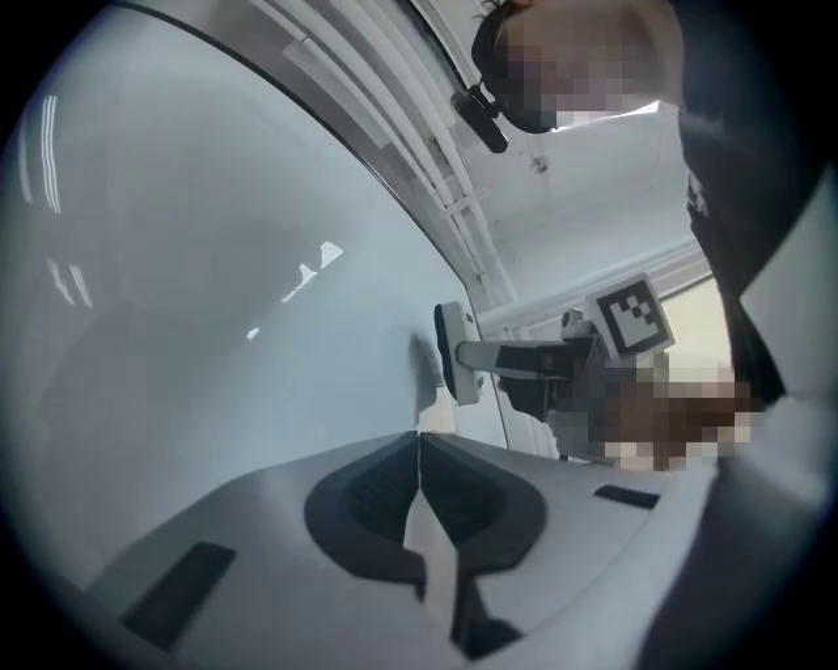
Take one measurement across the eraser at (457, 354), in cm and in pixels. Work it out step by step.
True span ~ 10.9 cm
Opposite edges: (446, 304), (468, 403)
Span in the image = sqrt((468 - 446)**2 + (403 - 304)**2) = 101 px
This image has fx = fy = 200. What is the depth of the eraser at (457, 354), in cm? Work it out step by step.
Distance from the camera = focal length * true span / span in the image = 200 * 10.9 / 101 = 21.6 cm
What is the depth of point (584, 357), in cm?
12.8
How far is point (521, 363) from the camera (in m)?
0.155
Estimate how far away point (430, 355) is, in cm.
26.0
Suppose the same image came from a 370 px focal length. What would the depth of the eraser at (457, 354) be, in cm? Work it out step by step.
Distance from the camera = focal length * true span / span in the image = 370 * 10.9 / 101 = 39.9 cm
